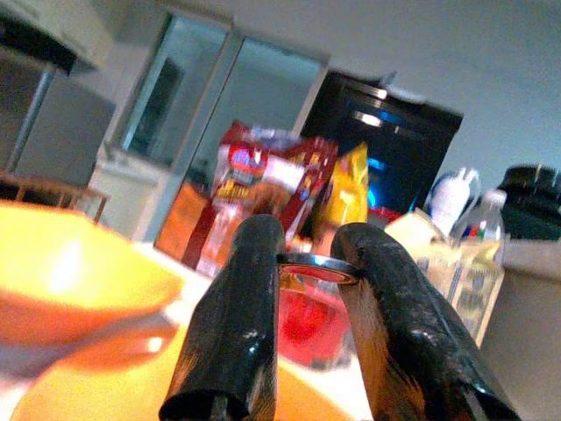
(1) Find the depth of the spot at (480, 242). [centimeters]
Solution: About 43.6 centimetres.
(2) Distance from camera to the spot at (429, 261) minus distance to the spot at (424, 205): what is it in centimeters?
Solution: About -26.5 centimetres.
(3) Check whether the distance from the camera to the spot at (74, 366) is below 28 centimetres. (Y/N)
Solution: Y.
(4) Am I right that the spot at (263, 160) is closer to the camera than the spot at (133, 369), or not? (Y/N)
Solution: N.
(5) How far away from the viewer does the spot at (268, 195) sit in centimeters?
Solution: About 56.4 centimetres.
